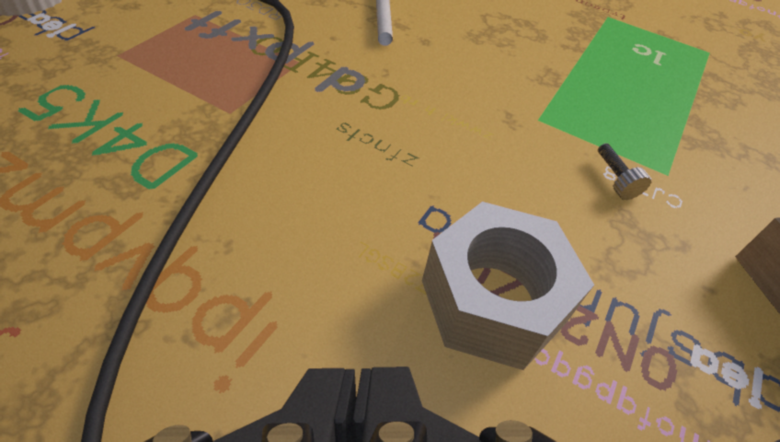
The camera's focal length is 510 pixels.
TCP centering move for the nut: right by 4 cm and up by 1 cm
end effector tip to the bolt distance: 13 cm
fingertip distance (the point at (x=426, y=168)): 11 cm
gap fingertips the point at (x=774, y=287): 14 cm
